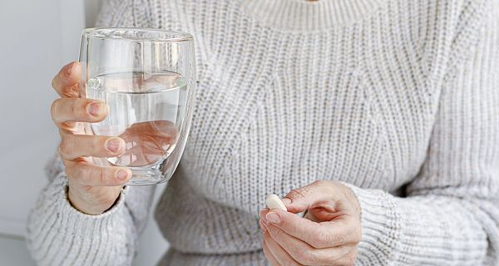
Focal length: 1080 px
width across the clear glass tumbler: 85 millimetres
